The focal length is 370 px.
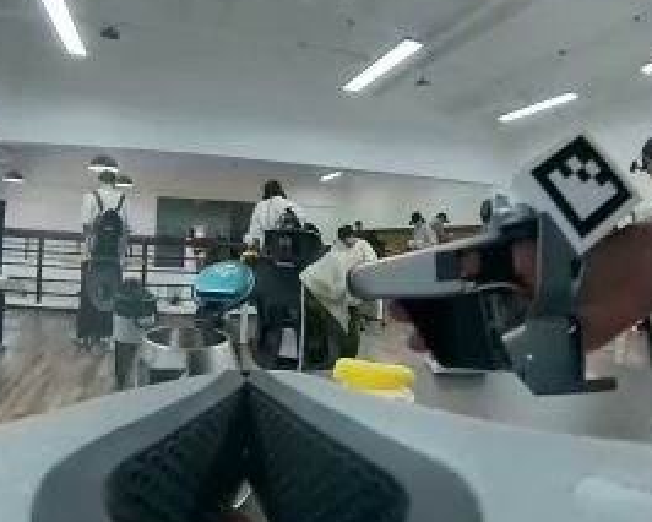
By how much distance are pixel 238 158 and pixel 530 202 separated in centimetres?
479.9

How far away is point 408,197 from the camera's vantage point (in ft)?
20.104

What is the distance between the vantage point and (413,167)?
574.6 centimetres

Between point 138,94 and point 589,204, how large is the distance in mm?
5048

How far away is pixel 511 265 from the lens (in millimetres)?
230

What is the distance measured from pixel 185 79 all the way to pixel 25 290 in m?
3.509

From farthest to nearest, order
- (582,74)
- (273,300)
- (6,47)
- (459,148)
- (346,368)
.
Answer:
1. (459,148)
2. (582,74)
3. (6,47)
4. (273,300)
5. (346,368)

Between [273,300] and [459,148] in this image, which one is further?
[459,148]

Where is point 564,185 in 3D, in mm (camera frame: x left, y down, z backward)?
(-143, -40, -205)

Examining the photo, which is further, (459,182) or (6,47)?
(459,182)

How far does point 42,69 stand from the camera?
3.444 metres

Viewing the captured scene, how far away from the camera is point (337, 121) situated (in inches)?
203.72

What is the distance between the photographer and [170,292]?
4.741 metres

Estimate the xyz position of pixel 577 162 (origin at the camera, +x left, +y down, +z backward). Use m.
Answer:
(-0.154, -0.053, -0.206)

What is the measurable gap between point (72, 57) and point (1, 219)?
10.906 ft

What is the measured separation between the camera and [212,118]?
4455 mm

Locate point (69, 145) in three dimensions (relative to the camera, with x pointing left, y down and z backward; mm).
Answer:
(3189, -1376, -3783)

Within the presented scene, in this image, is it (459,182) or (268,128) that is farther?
(459,182)

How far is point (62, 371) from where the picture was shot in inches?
91.86

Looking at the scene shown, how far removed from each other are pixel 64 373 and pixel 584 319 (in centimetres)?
301.9

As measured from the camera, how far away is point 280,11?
3.623 meters

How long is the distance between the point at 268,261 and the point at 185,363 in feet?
4.945

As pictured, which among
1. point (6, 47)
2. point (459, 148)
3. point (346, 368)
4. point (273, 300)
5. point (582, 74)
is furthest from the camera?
point (459, 148)
